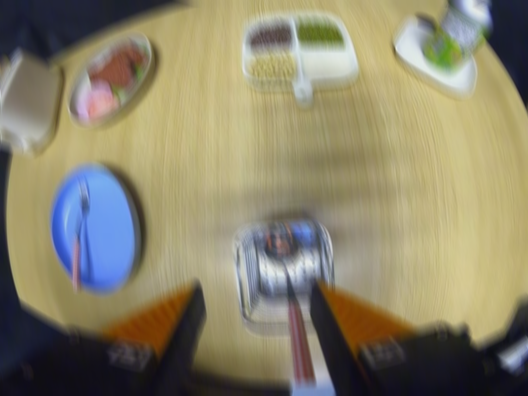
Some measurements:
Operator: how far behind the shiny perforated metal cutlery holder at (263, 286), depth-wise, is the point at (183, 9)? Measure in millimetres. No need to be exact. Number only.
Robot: 95
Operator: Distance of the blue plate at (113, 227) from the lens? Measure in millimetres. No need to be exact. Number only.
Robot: 321
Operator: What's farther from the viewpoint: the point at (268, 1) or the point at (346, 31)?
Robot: point at (268, 1)
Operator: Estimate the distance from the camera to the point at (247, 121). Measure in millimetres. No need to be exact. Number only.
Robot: 308
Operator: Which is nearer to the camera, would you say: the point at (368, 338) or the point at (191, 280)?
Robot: point at (368, 338)
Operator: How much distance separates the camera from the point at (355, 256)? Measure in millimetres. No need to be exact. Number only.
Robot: 269
